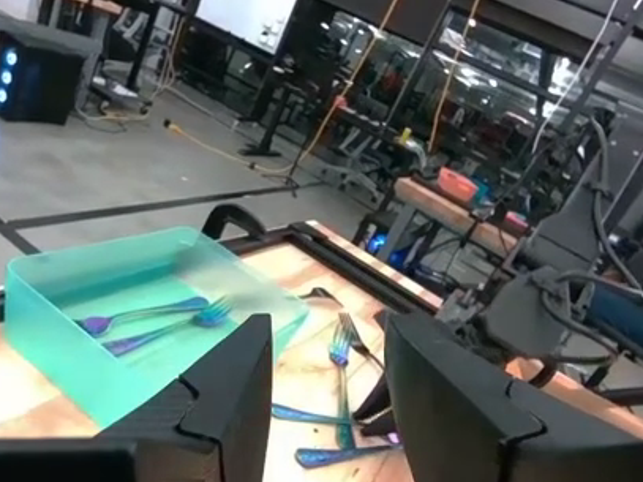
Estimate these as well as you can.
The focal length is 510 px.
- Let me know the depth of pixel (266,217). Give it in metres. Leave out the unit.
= 3.24
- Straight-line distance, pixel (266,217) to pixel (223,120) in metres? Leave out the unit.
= 2.10
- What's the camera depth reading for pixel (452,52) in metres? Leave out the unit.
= 3.96
